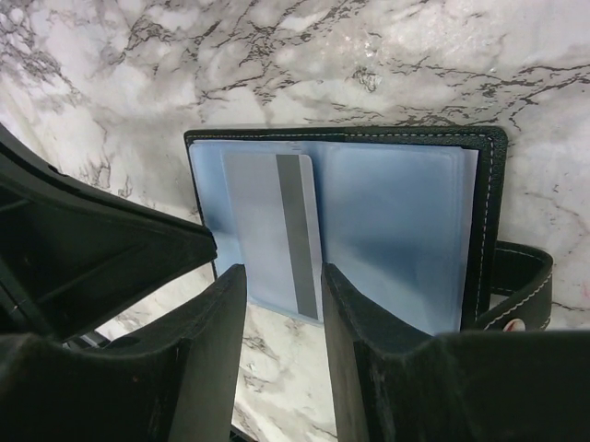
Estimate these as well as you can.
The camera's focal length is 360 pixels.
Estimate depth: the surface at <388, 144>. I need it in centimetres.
13.4 cm

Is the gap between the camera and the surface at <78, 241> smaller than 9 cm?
no

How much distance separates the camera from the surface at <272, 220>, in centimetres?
17.9 cm

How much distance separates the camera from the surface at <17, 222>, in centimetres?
14.1 cm

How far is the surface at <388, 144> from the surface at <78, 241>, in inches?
5.3 in

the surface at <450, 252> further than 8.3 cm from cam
yes

